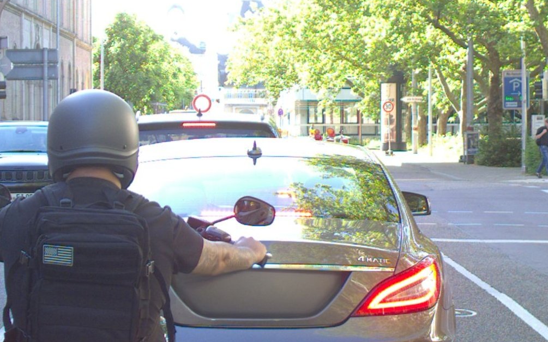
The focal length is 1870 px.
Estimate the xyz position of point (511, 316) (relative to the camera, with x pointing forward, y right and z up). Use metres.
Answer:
(15.02, 1.91, -1.16)

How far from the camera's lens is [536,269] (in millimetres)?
20060

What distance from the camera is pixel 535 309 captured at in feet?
50.9

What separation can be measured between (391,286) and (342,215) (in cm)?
39

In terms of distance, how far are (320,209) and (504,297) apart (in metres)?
8.12

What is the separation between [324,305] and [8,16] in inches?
2205

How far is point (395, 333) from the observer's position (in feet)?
26.2

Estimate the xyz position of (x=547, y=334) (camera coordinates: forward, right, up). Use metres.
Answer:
(13.67, 2.00, -1.19)

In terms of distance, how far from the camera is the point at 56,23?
7545cm

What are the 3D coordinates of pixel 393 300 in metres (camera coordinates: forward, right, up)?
(8.06, 0.52, -0.55)

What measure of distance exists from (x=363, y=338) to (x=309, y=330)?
0.76ft

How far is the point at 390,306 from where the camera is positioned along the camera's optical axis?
8085 millimetres

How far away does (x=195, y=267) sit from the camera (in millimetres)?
5128

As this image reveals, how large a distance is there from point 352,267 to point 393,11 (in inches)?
2665

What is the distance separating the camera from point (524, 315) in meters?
15.1

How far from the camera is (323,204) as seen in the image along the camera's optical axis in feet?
29.3

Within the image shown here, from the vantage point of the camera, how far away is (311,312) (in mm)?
7980
